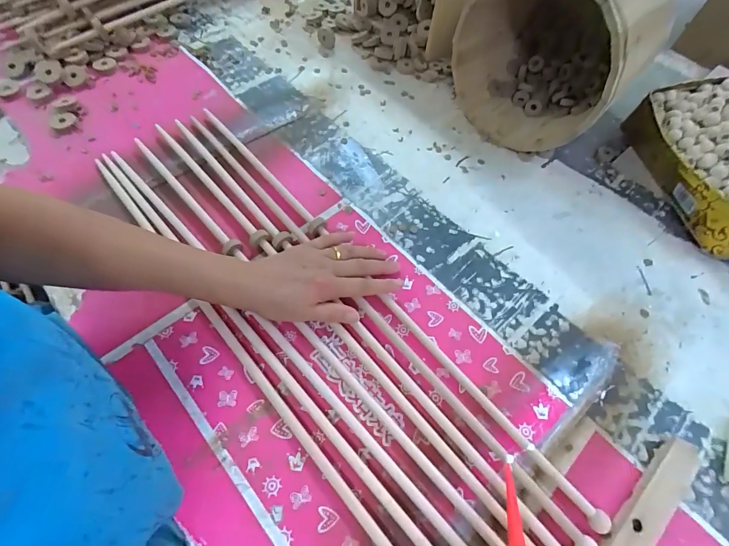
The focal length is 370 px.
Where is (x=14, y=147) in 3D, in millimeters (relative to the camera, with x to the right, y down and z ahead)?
(-499, -179, 521)

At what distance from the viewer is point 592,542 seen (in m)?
0.329

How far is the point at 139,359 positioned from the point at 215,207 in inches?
8.15

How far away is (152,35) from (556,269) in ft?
2.589

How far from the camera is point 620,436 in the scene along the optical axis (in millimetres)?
381

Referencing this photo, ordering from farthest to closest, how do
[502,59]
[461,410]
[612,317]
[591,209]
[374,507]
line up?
[502,59]
[591,209]
[612,317]
[461,410]
[374,507]

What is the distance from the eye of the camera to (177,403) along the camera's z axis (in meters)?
0.382

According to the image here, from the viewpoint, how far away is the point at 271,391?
0.387m

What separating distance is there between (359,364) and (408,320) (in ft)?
0.252

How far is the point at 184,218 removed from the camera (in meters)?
0.477

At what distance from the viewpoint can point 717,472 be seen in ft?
1.204

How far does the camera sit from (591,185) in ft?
1.748

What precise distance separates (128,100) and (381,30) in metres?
0.451

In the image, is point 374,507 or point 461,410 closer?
point 374,507

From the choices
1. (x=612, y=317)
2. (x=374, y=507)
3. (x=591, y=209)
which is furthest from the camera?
(x=591, y=209)

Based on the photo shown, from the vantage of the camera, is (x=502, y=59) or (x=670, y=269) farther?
(x=502, y=59)

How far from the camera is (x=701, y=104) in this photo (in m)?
0.514

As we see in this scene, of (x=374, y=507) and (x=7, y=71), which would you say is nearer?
(x=374, y=507)

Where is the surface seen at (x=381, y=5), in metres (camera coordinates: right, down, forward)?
(0.030, -0.497, 0.664)

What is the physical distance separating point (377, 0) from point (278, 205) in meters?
0.468

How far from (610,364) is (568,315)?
66 millimetres

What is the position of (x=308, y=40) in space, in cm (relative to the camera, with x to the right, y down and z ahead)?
(-10.7, -44.1, 68.2)

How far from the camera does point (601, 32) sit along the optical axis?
524 mm
